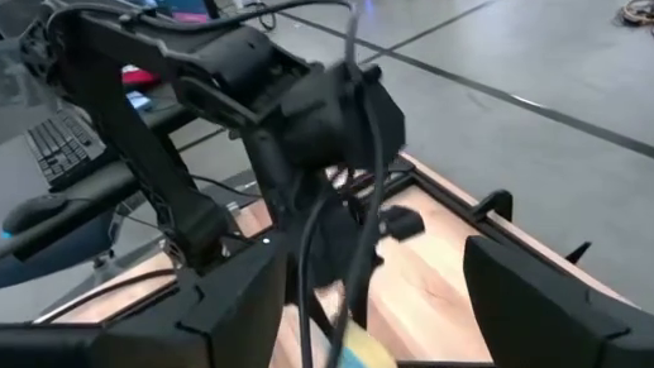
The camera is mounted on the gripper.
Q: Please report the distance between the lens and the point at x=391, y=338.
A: about 0.526 m
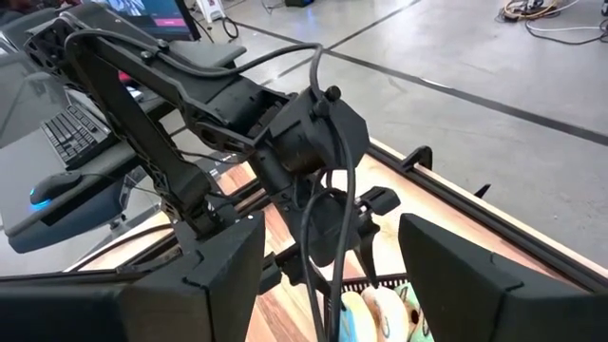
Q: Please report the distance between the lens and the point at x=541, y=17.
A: about 2.655 m
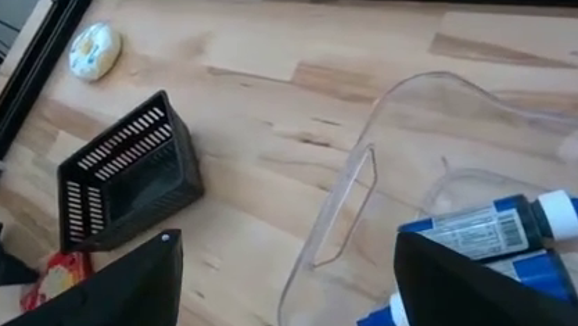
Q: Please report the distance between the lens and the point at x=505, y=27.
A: about 0.362 m
